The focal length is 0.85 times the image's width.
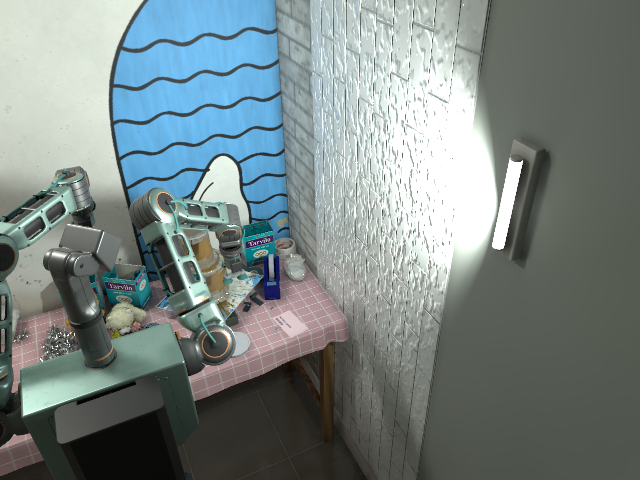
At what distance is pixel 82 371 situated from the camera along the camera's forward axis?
3.817ft

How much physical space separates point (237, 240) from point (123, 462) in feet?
2.42

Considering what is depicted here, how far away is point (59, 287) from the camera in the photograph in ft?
3.42

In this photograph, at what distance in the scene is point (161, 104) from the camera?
73.59 inches

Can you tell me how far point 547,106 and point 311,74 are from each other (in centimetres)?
97.9

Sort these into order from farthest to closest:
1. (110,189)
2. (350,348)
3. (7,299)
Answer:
1. (350,348)
2. (110,189)
3. (7,299)

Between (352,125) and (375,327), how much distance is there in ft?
2.21

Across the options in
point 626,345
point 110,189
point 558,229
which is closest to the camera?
point 626,345

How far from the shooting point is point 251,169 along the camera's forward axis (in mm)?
2158

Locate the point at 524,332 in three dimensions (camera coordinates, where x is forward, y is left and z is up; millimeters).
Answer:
(1131, -425, -192)

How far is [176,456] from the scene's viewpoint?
117.3 cm

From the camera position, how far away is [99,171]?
189.6 centimetres

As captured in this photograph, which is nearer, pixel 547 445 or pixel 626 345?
pixel 626 345

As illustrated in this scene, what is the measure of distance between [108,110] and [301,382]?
62.89 inches

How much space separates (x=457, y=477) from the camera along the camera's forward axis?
1579 mm

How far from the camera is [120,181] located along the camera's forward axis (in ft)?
6.39

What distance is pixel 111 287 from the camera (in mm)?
2034

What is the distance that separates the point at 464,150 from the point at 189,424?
88.9cm

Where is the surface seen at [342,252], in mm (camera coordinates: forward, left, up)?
(1904, -79, -44)

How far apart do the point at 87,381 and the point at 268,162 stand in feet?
4.04

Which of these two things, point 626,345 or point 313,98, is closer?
point 626,345

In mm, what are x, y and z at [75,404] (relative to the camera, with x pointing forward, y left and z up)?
(1068, 480, -323)

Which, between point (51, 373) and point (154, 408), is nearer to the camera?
point (154, 408)
